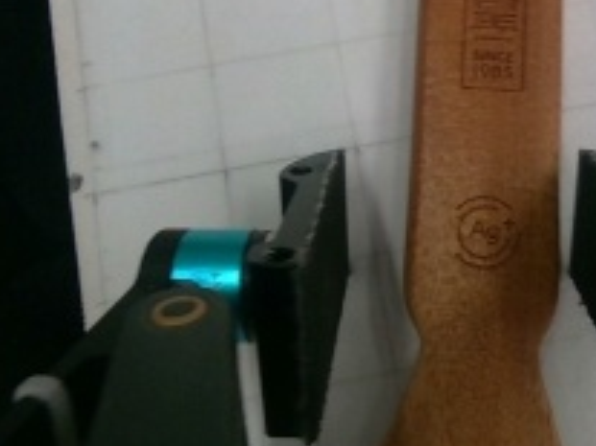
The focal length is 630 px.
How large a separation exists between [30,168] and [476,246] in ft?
0.532

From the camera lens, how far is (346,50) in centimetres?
11.3

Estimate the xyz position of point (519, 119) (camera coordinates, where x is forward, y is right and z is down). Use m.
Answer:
(0.099, 0.037, -0.017)

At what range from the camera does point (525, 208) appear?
0.294ft

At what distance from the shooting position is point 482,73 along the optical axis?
0.101 metres

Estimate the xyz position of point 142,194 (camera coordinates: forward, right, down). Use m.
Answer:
(0.117, -0.027, -0.005)

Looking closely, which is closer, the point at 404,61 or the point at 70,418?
the point at 70,418

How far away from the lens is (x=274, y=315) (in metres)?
0.071

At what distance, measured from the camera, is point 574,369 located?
0.103 m

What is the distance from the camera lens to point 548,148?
0.309ft

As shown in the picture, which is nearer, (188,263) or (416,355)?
(188,263)

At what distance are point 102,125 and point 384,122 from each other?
2.01 inches

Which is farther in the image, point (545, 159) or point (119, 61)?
point (119, 61)

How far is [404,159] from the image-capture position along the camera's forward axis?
0.110 metres

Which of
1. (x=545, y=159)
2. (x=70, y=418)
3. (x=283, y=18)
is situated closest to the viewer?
(x=70, y=418)

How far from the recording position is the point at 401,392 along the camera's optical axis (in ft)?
0.351

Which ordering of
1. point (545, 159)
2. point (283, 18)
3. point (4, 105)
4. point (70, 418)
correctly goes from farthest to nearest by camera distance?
point (4, 105) > point (283, 18) > point (545, 159) > point (70, 418)

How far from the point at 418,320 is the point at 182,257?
0.039 m

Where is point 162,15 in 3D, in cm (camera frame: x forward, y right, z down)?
(11.9, -2.5, -3.9)

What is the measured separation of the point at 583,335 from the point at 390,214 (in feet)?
0.129

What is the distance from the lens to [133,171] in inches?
4.61

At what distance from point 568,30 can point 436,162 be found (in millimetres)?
38

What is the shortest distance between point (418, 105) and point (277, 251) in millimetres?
44
